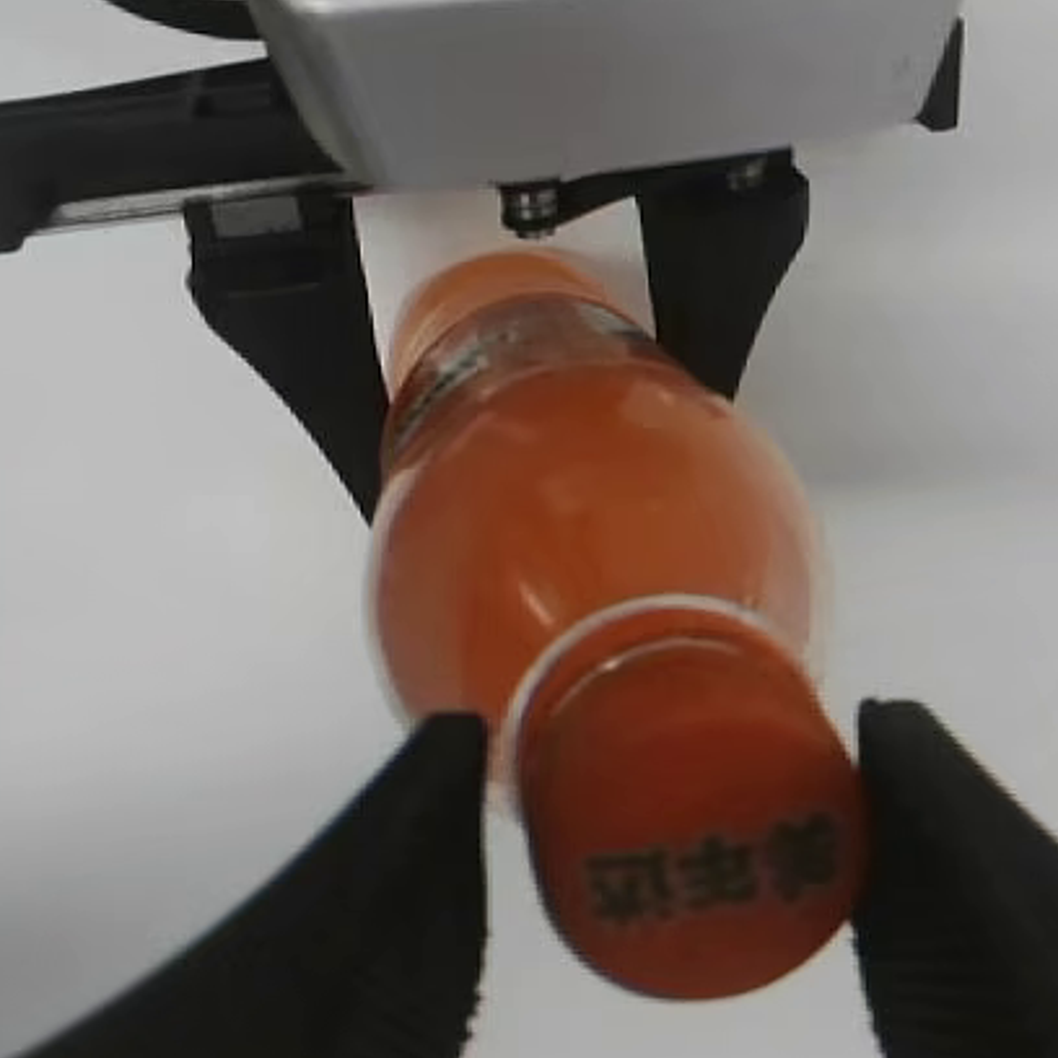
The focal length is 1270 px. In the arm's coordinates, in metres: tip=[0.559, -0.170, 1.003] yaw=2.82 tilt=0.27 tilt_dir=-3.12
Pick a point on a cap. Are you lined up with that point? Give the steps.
Cap: at (688, 815)
Going straight down, the gripper lands at: (678, 814)
Error right in the picture: about -0.004 m
Error up in the picture: about 0.012 m
Picture right, in the arm's axes = (cos(yaw), sin(yaw)) = (cos(2.82), sin(2.82)) = (-0.949, 0.316)
Picture up, in the arm's axes = (-sin(yaw), cos(yaw)) = (-0.316, -0.949)
Move = error right * picture right + error up * picture up = -0.004 * (-0.949, 0.316) + 0.012 * (-0.316, -0.949) = (0.000, -0.013) m
Target = tip + move = (0.559, -0.170) + (0.000, -0.013) = (0.559, -0.183) m
Length of the move = sqrt(0.000^2 + (-0.013)^2) = 0.013 m
Lined up (within 0.02 m)? 0.013 < 0.02, so yes
